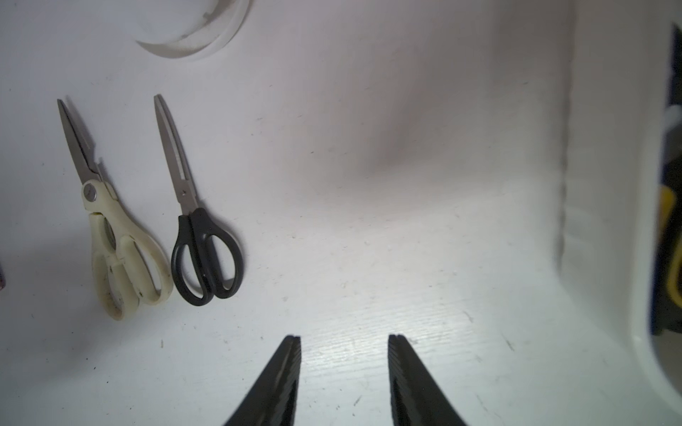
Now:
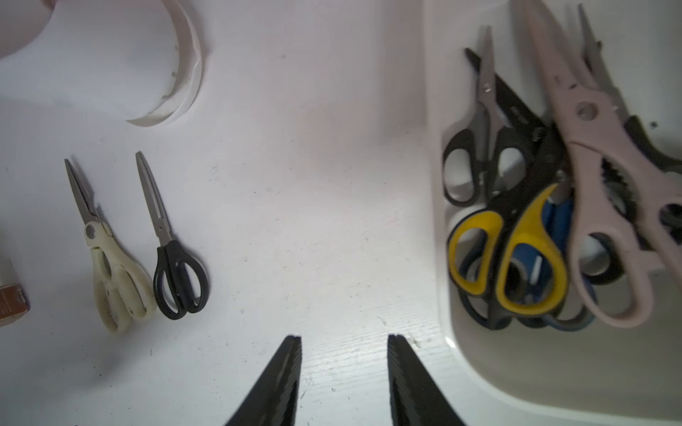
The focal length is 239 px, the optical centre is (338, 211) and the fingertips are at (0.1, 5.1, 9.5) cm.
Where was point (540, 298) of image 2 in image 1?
out of view
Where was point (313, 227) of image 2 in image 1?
[387, 199]
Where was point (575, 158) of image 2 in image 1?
out of view
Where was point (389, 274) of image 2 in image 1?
[484, 260]
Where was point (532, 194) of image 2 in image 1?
out of view
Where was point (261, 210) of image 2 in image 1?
[319, 175]
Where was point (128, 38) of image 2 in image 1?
out of view
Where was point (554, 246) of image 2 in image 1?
out of view
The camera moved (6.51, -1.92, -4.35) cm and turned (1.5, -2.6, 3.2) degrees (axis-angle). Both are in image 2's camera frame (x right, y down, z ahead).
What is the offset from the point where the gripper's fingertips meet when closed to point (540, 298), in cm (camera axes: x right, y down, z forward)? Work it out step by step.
In image 1: out of view, so can't triangulate
Estimated depth ≈ 15.4 cm
Right of the camera ≈ 13.0 cm
Down from the camera ≈ 5.2 cm
From the fingertips = (right, down, depth) - fingertips = (13.0, 5.2, 15.4) - (0.1, 5.1, 9.5) = (12.9, 0.1, 5.9) cm
Between the fingers? no
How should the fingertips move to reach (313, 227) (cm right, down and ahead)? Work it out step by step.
In image 1: (387, 199)
Lens distortion: small
With the camera's turn undone = (387, 199) rotated by (-1.5, 2.6, -3.2) degrees = (398, 202)
Disparity in x = 398 - 313 = 85 px
Pixels from centre = 398 - 338 = 60 px
Depth = (focal length · move right - pixels from centre · move ahead) / disparity = (239 · 6.51 - 60 · (-4.35)) / 85 = (1555.89 - (-261)) / 85 = 1816.89 / 85 = 21.4 cm
Right of the camera = (x - centre x) · depth / focal length = (313 - 338) · 21.4 / 239 = -2.2 cm
Down from the camera = (y - centre y) · depth / focal length = (227 - 211) · 21.4 / 239 = 1.4 cm
From the fingertips = (right, down, depth) - fingertips = (-2.2, 1.4, 21.4) - (0.1, 5.1, 9.5) = (-2.3, -3.7, 11.9) cm
Between the fingers? no
